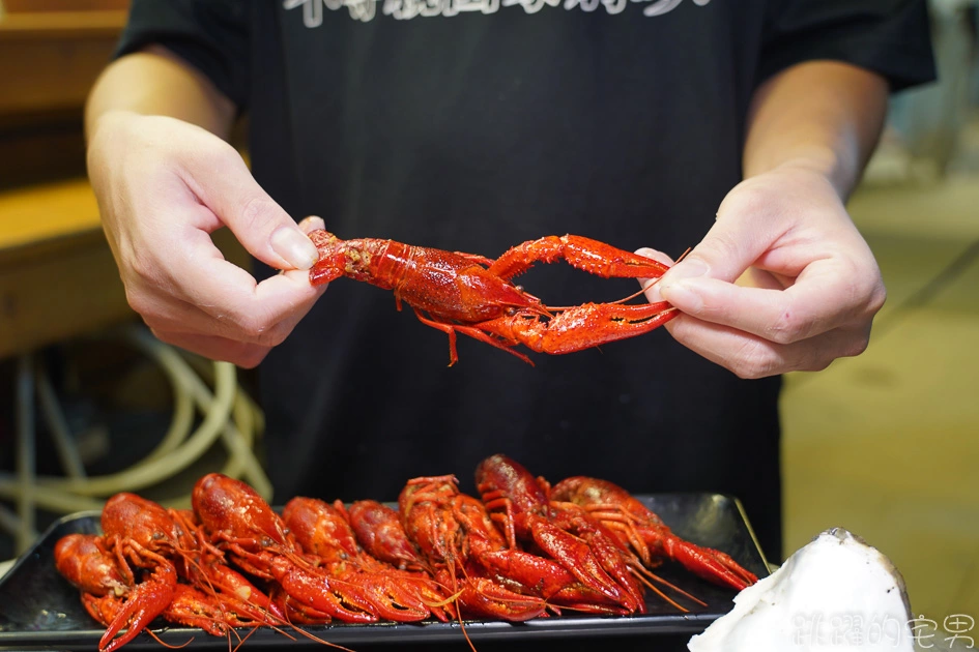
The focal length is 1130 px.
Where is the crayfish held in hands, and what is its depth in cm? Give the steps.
Location: (493, 289)
Endpoints: (313, 267), (673, 314)
Apparent span = sqrt((673 - 313)**2 + (314 - 267)**2) = 363 px
Physical span ~ 17.0 cm
Distance = focal length * physical span / apparent span = 1130 * 17.0 / 363 = 52.9 cm
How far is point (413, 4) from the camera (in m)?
0.59
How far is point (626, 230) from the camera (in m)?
0.61
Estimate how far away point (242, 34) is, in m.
0.66
